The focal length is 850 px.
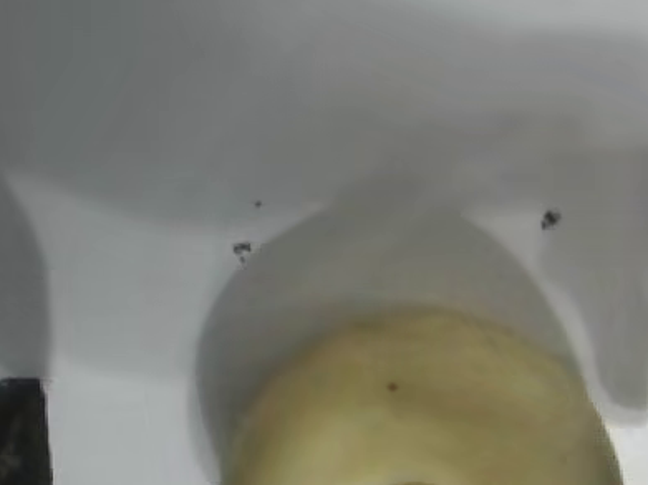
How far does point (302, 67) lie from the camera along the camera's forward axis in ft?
0.390

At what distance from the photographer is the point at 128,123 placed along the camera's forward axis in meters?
0.122

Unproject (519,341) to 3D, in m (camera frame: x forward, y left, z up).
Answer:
(0.123, -0.029, -0.015)

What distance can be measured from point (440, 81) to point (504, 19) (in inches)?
0.48

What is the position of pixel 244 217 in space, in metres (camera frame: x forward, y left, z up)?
(0.124, 0.012, 0.004)

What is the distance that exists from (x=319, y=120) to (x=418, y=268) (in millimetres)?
26

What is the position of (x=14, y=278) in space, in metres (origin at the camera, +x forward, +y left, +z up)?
(0.129, 0.046, -0.005)

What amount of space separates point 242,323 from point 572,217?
51 millimetres

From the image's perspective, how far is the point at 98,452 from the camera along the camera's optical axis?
136 mm

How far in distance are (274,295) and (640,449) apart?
0.061 metres

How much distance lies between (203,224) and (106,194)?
14 millimetres

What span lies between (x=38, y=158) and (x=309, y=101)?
0.131 feet

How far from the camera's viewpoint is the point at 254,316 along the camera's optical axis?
12.8 cm

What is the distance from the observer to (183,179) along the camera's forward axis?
0.124 metres

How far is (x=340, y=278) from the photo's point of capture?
0.411ft

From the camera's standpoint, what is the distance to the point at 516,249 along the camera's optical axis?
0.402ft

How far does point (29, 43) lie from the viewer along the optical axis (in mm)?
121

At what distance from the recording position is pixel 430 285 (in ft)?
0.409
